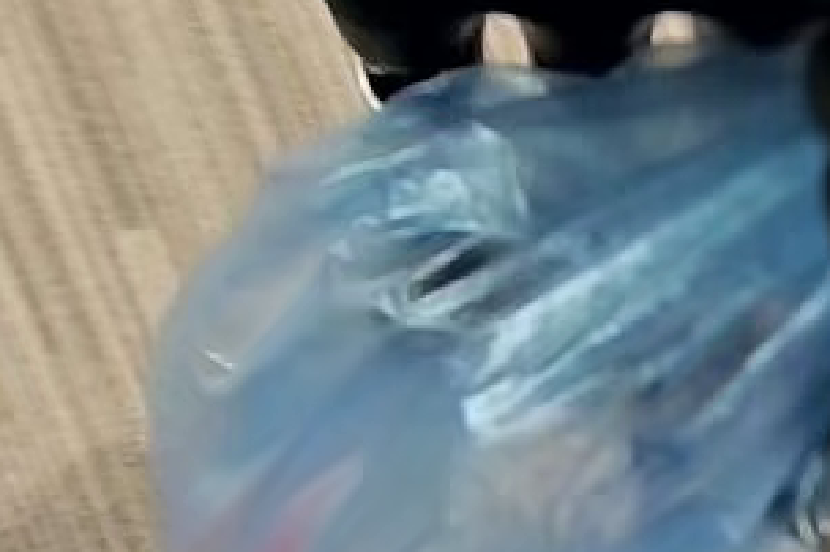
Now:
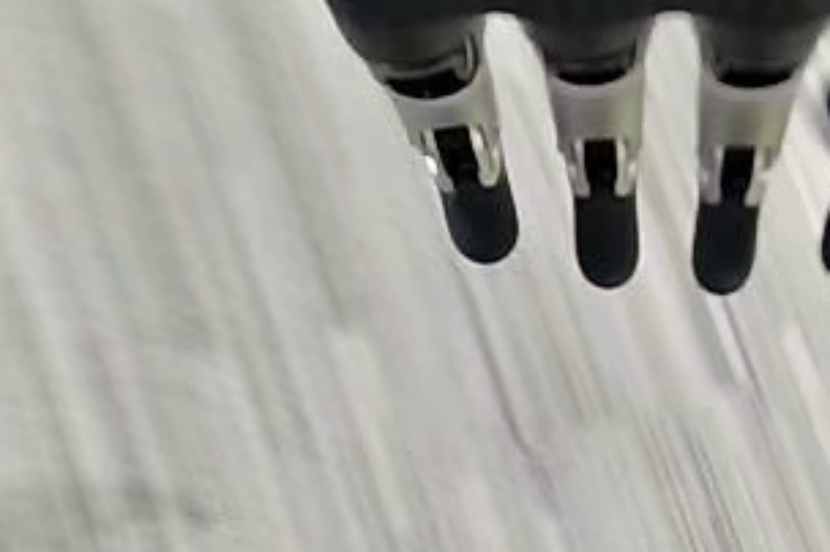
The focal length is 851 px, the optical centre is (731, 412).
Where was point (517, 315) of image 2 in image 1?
hidden
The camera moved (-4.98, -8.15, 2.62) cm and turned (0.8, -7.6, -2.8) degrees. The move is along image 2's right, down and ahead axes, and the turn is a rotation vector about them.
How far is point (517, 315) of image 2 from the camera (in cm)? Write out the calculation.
Same point in image 1: hidden, so can't triangulate
Estimated depth ≈ 71.9 cm
